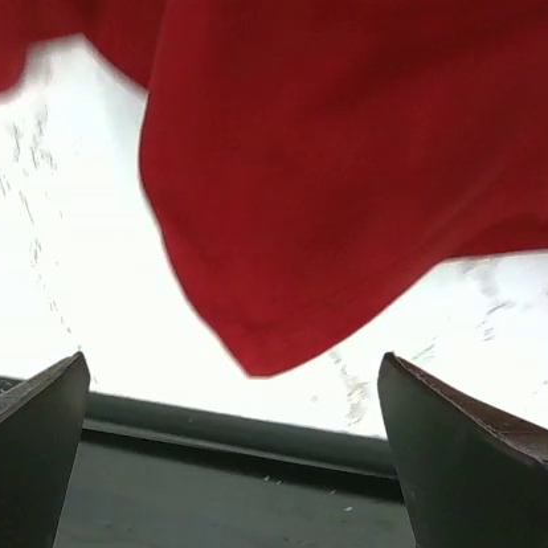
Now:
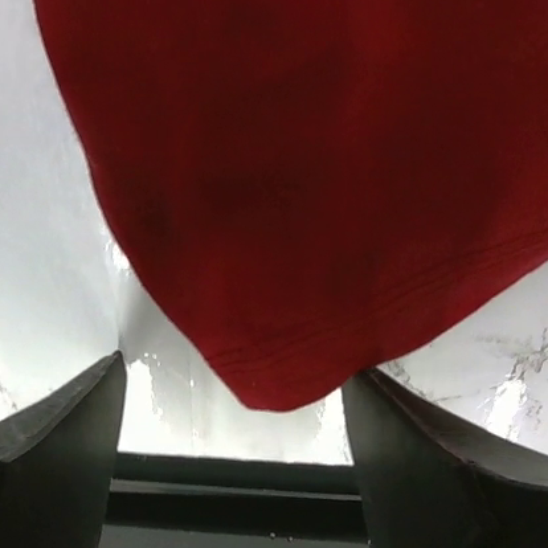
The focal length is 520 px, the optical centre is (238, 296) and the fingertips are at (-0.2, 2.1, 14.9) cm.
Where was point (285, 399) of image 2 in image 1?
[284, 366]
